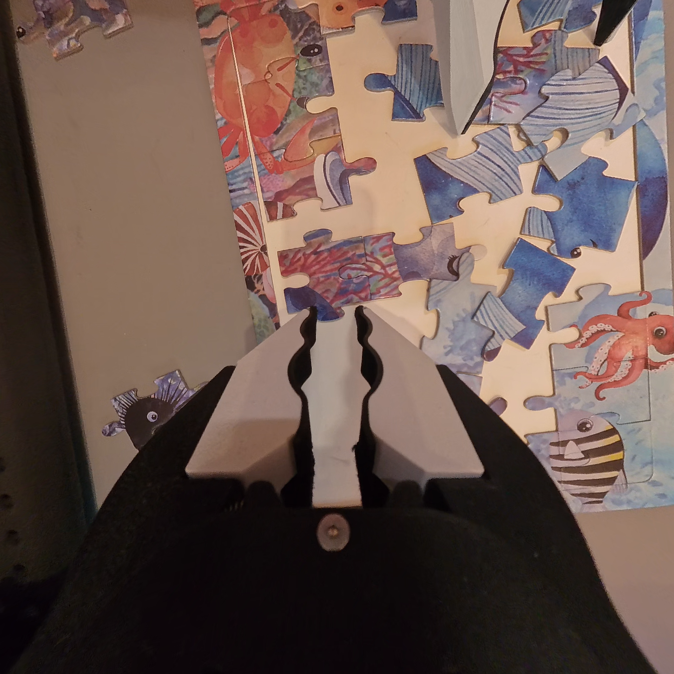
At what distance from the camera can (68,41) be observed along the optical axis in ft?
0.490

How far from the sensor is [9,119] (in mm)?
148

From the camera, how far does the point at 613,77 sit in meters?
0.133

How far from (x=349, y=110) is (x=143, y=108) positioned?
11.0 cm

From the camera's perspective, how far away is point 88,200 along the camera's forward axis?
6.22 inches

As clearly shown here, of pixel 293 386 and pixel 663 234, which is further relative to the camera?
pixel 663 234

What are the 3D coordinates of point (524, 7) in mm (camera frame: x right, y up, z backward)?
(89, 156, -134)

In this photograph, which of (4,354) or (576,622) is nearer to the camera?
(576,622)

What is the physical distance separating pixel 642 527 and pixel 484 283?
16.1 centimetres

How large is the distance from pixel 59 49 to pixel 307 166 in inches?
5.74

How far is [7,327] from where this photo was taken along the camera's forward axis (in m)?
0.150

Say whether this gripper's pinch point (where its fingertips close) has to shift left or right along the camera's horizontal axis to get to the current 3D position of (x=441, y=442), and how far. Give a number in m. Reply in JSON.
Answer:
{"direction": "right", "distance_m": 0.025}

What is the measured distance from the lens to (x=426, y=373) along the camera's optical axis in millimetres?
90

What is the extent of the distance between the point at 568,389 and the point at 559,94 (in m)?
0.147

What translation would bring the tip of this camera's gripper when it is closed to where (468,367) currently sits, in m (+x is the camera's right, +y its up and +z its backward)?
(0.071, -0.032, -0.002)

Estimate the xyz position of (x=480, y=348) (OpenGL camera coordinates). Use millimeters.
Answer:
(78, -6, -153)

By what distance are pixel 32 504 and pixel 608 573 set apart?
32.8cm

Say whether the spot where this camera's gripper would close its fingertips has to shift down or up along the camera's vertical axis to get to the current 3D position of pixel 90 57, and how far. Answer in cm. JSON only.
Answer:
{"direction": "up", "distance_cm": 13.3}

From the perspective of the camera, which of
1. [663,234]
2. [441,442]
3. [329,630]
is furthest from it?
[663,234]

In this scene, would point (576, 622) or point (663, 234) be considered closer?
point (576, 622)

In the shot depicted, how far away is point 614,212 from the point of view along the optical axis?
0.461 feet

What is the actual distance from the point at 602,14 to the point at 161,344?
265 mm

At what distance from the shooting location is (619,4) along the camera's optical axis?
11.6cm

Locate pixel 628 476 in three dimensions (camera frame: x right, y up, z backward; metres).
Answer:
(0.159, -0.076, -0.154)

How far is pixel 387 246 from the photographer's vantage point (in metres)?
0.150

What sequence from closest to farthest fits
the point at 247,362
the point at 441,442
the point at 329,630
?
1. the point at 329,630
2. the point at 441,442
3. the point at 247,362

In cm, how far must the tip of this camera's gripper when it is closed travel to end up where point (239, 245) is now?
6.4
